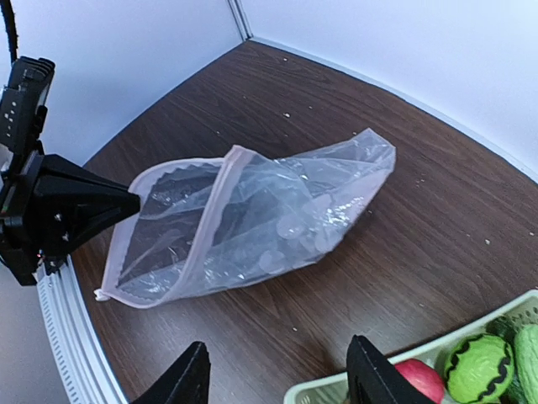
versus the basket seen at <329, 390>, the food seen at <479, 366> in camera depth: closer
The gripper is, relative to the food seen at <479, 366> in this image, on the left.
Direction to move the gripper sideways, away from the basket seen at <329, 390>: left.
